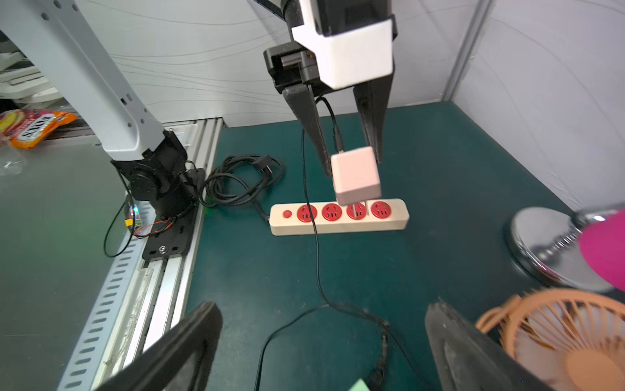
the orange desk fan at pixel column 561, row 327 horizontal side vs hand	Right
nearer to end effector the pink plug cube at pixel column 352, row 182 vs the cream power strip at pixel column 385, row 215	The pink plug cube
measured depth of the orange desk fan at pixel column 561, row 327	23.0 cm
